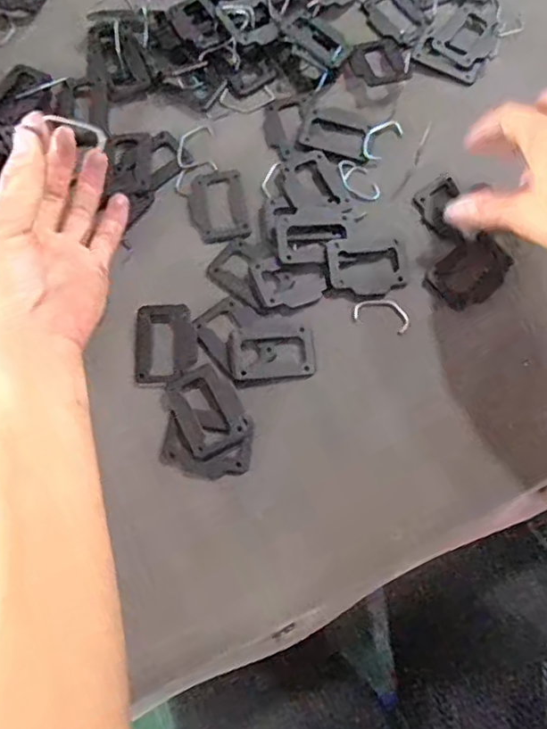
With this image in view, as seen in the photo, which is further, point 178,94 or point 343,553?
point 178,94

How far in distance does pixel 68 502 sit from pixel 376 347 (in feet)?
0.665

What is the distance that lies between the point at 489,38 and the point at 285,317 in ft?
0.880

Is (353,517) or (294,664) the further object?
(294,664)

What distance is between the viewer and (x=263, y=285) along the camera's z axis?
38.6cm

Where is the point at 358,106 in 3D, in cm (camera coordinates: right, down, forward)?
(6.1, -18.5, 43.2)

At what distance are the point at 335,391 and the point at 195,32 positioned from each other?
11.09 inches

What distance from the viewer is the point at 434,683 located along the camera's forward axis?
435 mm

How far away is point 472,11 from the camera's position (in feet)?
1.482

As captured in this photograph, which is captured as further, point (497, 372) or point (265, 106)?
point (265, 106)

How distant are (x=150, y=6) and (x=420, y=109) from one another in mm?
226

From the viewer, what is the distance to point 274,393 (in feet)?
1.202

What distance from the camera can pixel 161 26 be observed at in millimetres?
446

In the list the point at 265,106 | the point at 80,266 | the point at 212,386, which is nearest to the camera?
the point at 80,266

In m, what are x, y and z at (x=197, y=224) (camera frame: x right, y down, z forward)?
(-0.051, -0.094, 0.406)

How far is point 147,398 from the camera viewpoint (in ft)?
1.194

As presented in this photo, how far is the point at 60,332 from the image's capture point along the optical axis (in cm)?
28.9

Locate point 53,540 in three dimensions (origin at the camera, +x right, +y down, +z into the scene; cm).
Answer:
(-9.3, 7.4, 25.7)

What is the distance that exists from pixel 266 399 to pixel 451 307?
5.25 inches

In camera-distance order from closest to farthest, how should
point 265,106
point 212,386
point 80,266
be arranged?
point 80,266 → point 212,386 → point 265,106

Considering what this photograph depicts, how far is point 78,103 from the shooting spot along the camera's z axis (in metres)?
0.435

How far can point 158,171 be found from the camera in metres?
0.417

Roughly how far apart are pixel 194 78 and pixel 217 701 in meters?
0.460
